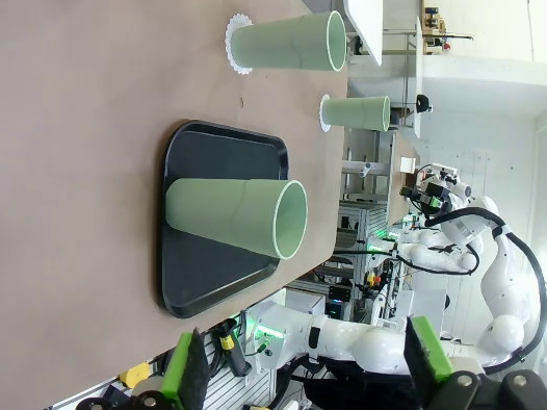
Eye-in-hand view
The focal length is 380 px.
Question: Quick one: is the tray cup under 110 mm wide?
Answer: Yes.

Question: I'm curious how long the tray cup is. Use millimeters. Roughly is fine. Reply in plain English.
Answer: It measures roughly 171 mm.

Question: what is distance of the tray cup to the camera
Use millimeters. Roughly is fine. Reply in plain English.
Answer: The tray cup sits about 384 mm away.

